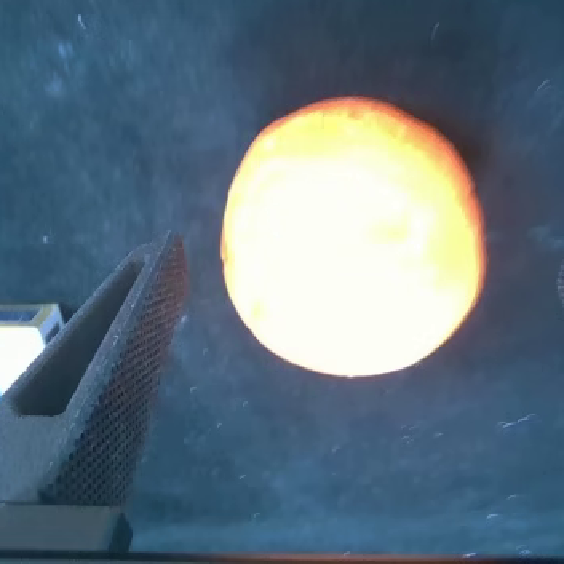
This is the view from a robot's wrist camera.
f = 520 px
Question: Looking at the picture, what's the actual width of the orange fruit at (353,253)?
Answer: Roughly 6 cm

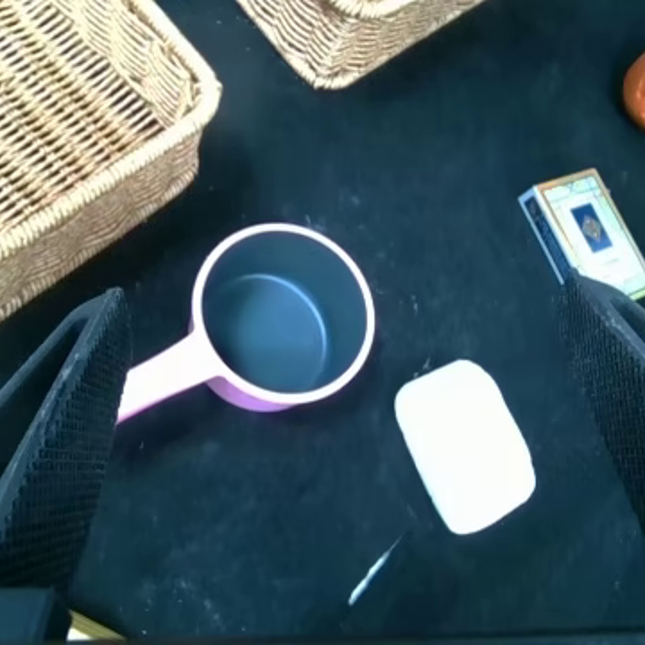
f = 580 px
Question: Looking at the picture, what's the actual width of the white soap bar at (457,423)?
Answer: Roughly 6 cm

